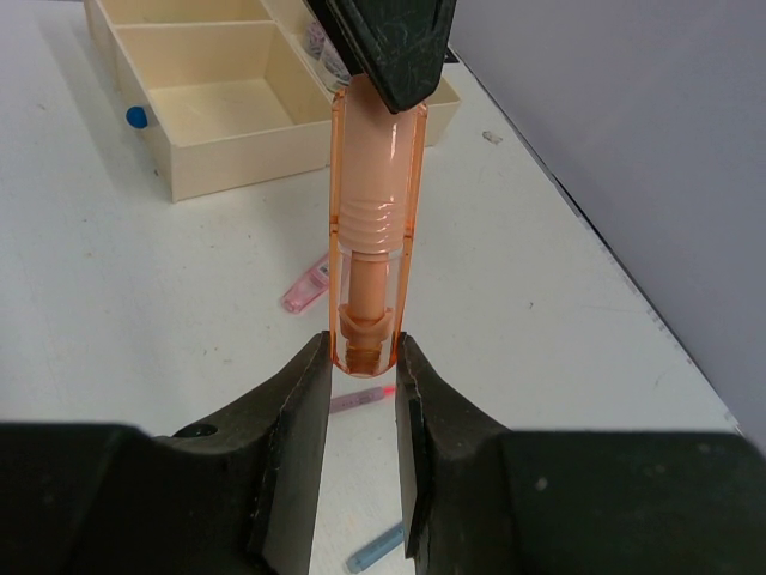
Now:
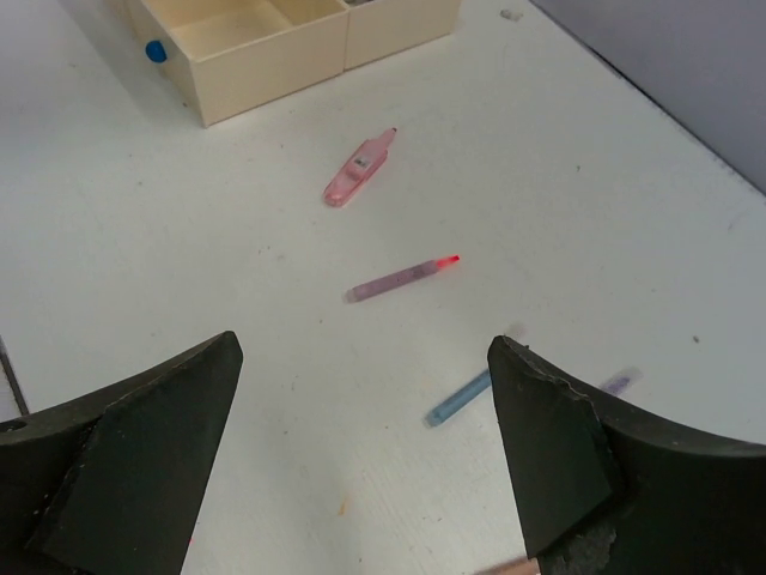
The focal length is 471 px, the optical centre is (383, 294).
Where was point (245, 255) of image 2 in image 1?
[189, 355]
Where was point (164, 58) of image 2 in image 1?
[144, 125]
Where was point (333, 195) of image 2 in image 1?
[292, 301]
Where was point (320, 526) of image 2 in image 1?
out of view
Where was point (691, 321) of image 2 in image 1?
hidden
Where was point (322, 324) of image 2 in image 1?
hidden
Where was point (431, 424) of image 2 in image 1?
[351, 571]
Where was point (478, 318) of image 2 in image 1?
hidden
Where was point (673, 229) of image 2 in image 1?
[607, 379]
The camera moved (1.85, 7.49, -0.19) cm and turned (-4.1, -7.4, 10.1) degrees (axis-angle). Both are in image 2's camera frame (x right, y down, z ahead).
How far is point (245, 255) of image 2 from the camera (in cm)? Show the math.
In image 1: (189, 355)
Lens distortion: small
Without the rotation = (189, 355) rotated by (4.1, 7.4, -10.1) degrees = (268, 345)
Disparity in y = 345 - 255 = 90 px
Pixels from centre = 345 - 294 = 51 px
Depth = (focal length * move down - pixels from centre * move ahead) / disparity = (471 * 7.49 - 51 * (-0.19)) / 90 = (3527.79 - (-9.69)) / 90 = 3537.48 / 90 = 39.3 cm
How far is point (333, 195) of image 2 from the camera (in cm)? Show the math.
In image 1: (292, 301)
Lens distortion: small
Without the rotation = (292, 301) rotated by (4.1, 7.4, -10.1) degrees = (353, 278)
Disparity in y = 278 - 195 = 83 px
Pixels from centre = 278 - 294 = -16 px
Depth = (focal length * move down - pixels from centre * move ahead) / disparity = (471 * 7.49 - (-16) * (-0.19)) / 83 = (3527.79 - 3.04) / 83 = 3524.75 / 83 = 42.5 cm
